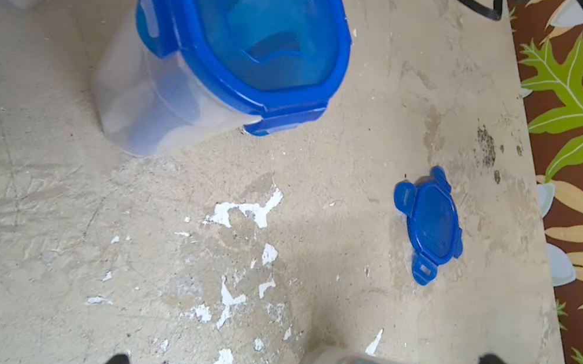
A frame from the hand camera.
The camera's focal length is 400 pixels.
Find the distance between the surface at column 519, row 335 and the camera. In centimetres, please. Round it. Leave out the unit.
54

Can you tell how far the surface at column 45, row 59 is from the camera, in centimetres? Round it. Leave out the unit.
23

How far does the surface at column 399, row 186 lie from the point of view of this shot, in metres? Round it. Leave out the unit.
0.42

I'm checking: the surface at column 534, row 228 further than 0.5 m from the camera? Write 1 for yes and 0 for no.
1

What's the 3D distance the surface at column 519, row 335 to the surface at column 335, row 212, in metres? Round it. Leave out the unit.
0.37

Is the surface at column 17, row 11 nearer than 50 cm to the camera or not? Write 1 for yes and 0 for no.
1

